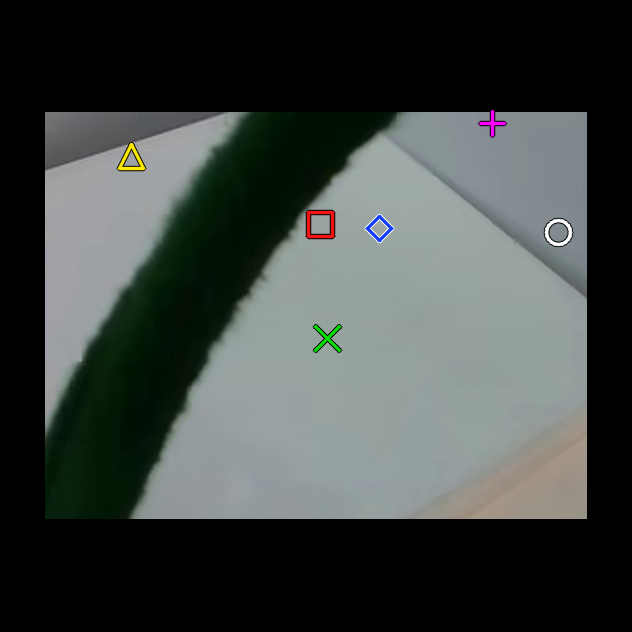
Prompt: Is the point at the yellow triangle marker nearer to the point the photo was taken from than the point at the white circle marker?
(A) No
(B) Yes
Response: (A)

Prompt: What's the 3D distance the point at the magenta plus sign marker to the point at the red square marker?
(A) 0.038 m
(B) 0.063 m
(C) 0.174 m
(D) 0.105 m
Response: (D)

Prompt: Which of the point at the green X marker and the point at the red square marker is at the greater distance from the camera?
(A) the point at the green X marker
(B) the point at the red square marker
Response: (B)

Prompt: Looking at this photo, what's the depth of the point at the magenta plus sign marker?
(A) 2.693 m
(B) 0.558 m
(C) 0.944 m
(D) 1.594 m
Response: (B)

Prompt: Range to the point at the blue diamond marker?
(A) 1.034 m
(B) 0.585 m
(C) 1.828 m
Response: (B)

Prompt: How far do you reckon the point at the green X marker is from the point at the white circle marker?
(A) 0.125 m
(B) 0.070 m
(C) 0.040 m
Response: (A)

